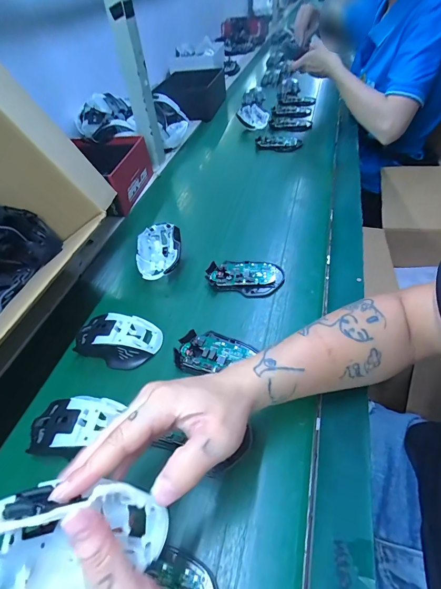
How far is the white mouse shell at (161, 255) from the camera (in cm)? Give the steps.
Edges: (157, 224), (157, 280)
True size: about 9.3 cm
Size in pixels = 280 - 224 = 56 px
Focal length: about 320 px
Distance from the camera = focal length * true size / size in pixels = 320 * 9.3 / 56 = 53.1 cm
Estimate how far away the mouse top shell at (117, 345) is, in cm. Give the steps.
Edges: (75, 341), (163, 341)
True size: about 11.6 cm
Size in pixels = 163 - 75 = 88 px
Distance from the camera = focal length * true size / size in pixels = 320 * 11.6 / 88 = 42.2 cm
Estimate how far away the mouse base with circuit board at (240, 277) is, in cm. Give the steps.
Edges: (206, 279), (284, 279)
True size: about 12.1 cm
Size in pixels = 284 - 206 = 78 px
Distance from the camera = focal length * true size / size in pixels = 320 * 12.1 / 78 = 49.6 cm
